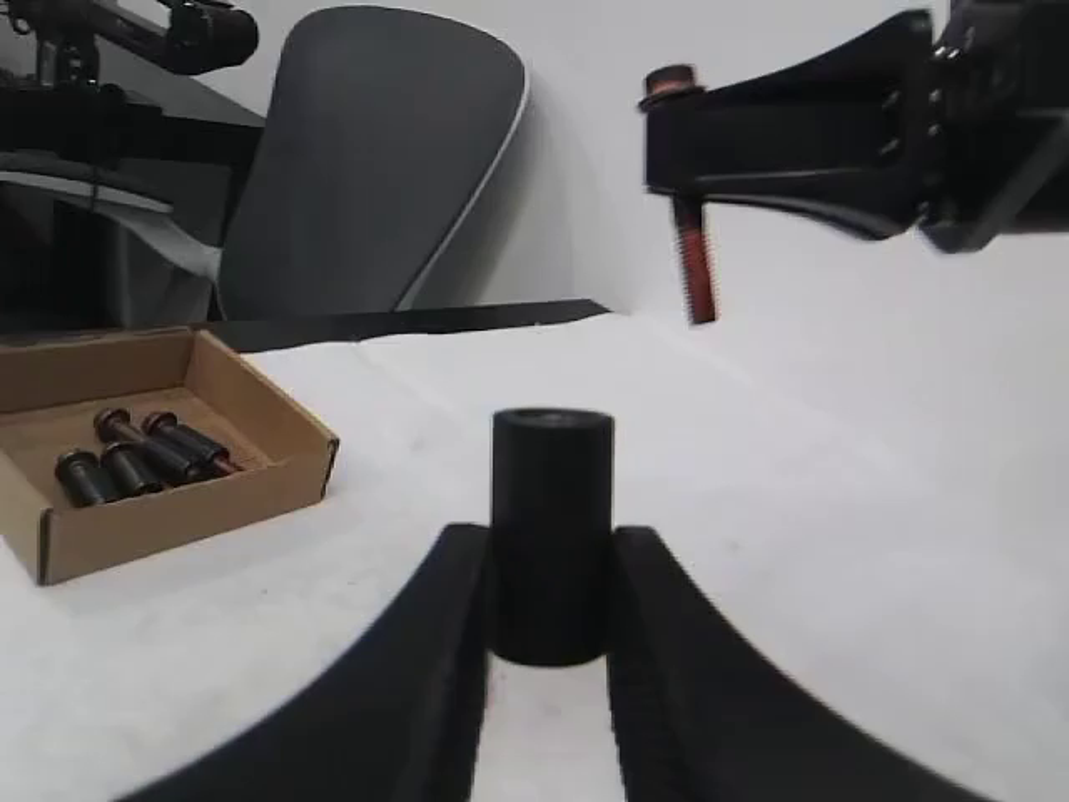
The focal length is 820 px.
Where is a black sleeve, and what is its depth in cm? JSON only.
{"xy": [552, 527], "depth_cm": 10.9}
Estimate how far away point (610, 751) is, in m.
0.366
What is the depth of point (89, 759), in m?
0.295
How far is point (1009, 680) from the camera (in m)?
0.499
